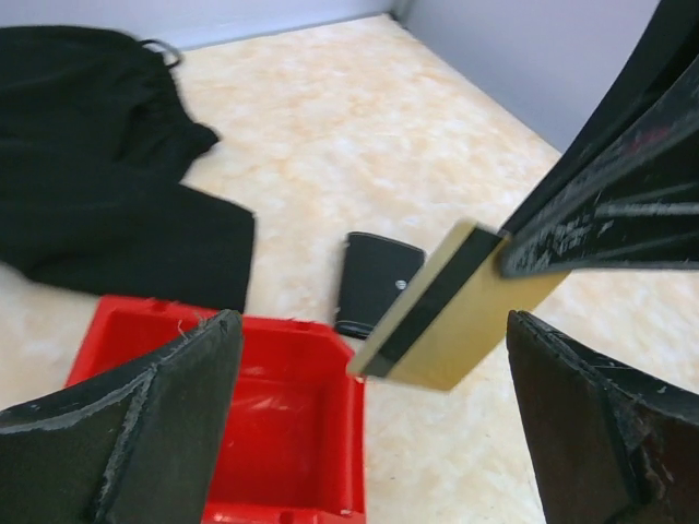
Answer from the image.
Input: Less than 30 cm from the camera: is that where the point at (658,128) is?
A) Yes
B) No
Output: A)
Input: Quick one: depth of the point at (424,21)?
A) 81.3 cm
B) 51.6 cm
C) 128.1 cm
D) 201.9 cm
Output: A)
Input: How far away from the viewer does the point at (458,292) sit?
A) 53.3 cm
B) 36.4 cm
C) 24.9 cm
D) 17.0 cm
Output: D)
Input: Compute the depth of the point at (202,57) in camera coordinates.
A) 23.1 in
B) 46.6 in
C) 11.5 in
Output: A)
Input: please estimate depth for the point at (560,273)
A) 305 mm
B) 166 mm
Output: B)
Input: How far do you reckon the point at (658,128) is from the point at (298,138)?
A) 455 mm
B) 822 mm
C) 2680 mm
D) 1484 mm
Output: A)
